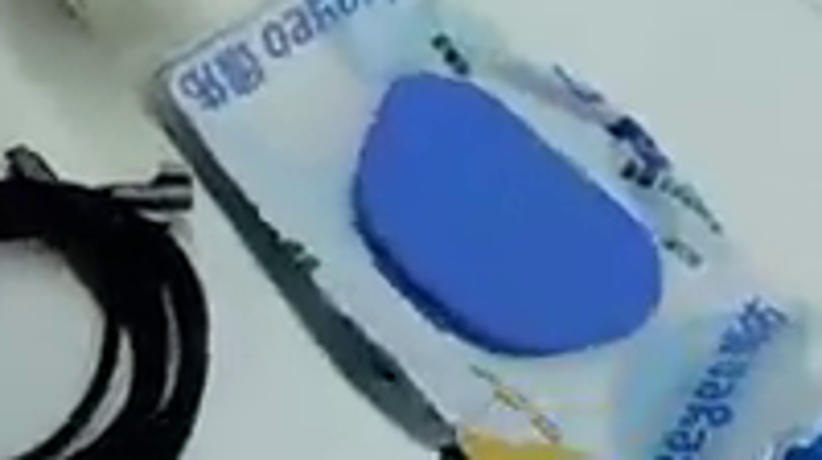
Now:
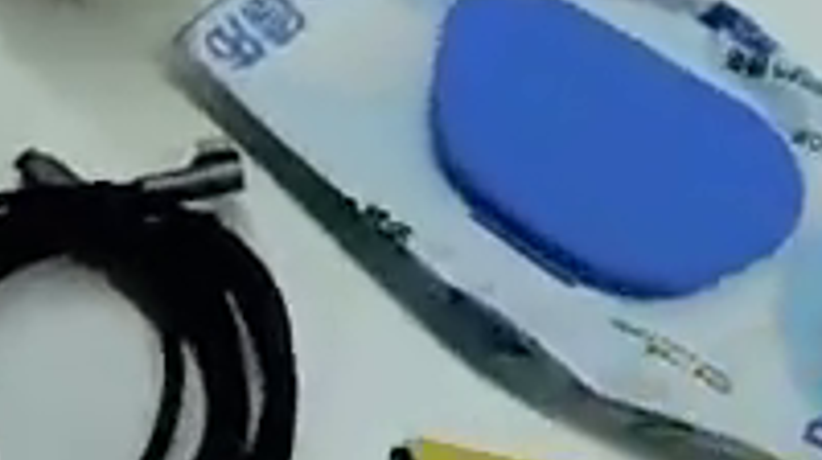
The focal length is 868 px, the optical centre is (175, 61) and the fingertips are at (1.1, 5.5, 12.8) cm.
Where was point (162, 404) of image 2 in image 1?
[97, 368]
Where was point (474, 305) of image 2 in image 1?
[360, 334]
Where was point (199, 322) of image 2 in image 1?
[136, 308]
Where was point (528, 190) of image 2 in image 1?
[422, 249]
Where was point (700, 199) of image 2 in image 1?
[568, 282]
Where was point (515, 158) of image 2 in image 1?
[418, 220]
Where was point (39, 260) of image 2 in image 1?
[11, 239]
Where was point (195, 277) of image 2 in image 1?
[139, 271]
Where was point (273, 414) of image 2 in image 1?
[185, 388]
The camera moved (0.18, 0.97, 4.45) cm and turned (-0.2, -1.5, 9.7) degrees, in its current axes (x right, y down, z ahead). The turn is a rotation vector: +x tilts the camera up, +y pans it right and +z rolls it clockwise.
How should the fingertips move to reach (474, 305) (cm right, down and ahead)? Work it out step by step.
Match in image 1: (360, 334)
Lens distortion: too large to triangulate
Depth ~ 17.5 cm
Right of the camera ~ 6.5 cm
Down from the camera ~ 5.3 cm
From the fingertips = (right, down, depth) - fingertips = (6.5, 5.3, 17.5) - (1.1, 5.5, 12.8) = (5.4, -0.2, 4.7) cm
If I closed now, would that point be between the fingertips? no
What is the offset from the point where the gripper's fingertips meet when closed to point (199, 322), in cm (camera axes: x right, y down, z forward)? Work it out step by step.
Match in image 1: (136, 308)
Lens distortion: too large to triangulate
Depth ~ 18.4 cm
Right of the camera ~ 0.5 cm
Down from the camera ~ 5.7 cm
From the fingertips = (right, down, depth) - fingertips = (0.5, 5.7, 18.4) - (1.1, 5.5, 12.8) = (-0.6, 0.2, 5.6) cm
If I closed now, would that point be between the fingertips? no
